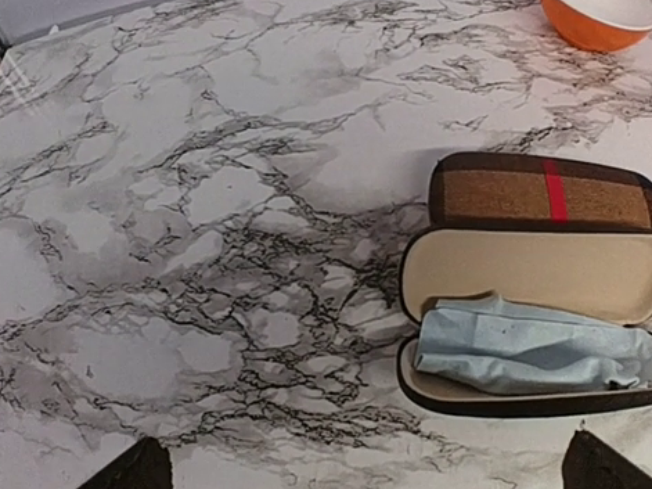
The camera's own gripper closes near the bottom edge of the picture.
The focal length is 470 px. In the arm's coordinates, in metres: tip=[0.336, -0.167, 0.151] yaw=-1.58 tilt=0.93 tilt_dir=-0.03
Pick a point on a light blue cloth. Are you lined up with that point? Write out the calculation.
Light blue cloth: pixel (501, 347)
Where the gripper would land if it went straight down: (362, 462)
Gap right in the image: about 0.073 m
Gap up in the image: about 0.055 m
Image right, in the arm's axes = (cos(yaw), sin(yaw)) = (cos(-1.58), sin(-1.58)) = (-0.009, -1.000)
Image up, in the arm's axes = (-sin(yaw), cos(yaw)) = (1.000, -0.009)
Move = gap right * image right + gap up * image up = 0.073 * (-0.009, -1.000) + 0.055 * (1.000, -0.009) = (0.054, -0.073) m
Target = tip + move = (0.336, -0.167) + (0.054, -0.073) = (0.390, -0.240) m
Length of the move = sqrt(0.054^2 + (-0.073)^2) = 0.091 m
Lined up (within 0.02 m)? 0.091 >= 0.02, so no
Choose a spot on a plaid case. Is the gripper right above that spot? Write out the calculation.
Plaid case: pixel (489, 190)
Where the gripper would land if it went straight down: (362, 462)
Gap right in the image: about 0.072 m
Gap up in the image: about 0.137 m
Image right, in the arm's axes = (cos(yaw), sin(yaw)) = (cos(-1.58), sin(-1.58)) = (-0.009, -1.000)
Image up, in the arm's axes = (-sin(yaw), cos(yaw)) = (1.000, -0.009)
Move = gap right * image right + gap up * image up = 0.072 * (-0.009, -1.000) + 0.137 * (1.000, -0.009) = (0.136, -0.073) m
Target = tip + move = (0.336, -0.167) + (0.136, -0.073) = (0.472, -0.240) m
Length of the move = sqrt(0.136^2 + (-0.073)^2) = 0.154 m
Lined up (within 0.02 m)? 0.154 >= 0.02, so no
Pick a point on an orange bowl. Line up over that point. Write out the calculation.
Orange bowl: pixel (597, 3)
Where the gripper would land if it went straight down: (362, 462)
Gap right in the image: about 0.227 m
Gap up in the image: about 0.357 m
Image right, in the arm's axes = (cos(yaw), sin(yaw)) = (cos(-1.58), sin(-1.58)) = (-0.009, -1.000)
Image up, in the arm's axes = (-sin(yaw), cos(yaw)) = (1.000, -0.009)
Move = gap right * image right + gap up * image up = 0.227 * (-0.009, -1.000) + 0.357 * (1.000, -0.009) = (0.355, -0.230) m
Target = tip + move = (0.336, -0.167) + (0.355, -0.230) = (0.691, -0.397) m
Length of the move = sqrt(0.355^2 + (-0.230)^2) = 0.423 m
Lined up to begin with (within 0.02 m)? 0.423 >= 0.02, so no
